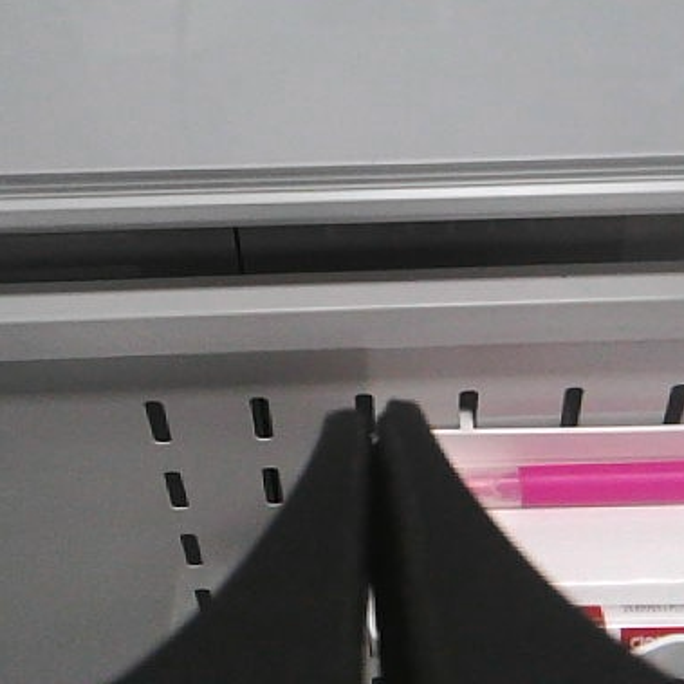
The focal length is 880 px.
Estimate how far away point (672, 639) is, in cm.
30.2
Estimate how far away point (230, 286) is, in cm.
31.3
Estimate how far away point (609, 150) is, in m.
0.28
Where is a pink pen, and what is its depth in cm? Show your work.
Location: (683, 480)
Edges: (616, 463), (618, 506)
Size in the image = √((618 - 616)² + (506 - 463)²) = 43 px
Real size ≈ 1.6 cm
Depth = focal length · real size / size in the image = 880 · 1.6 / 43 = 32.7 cm
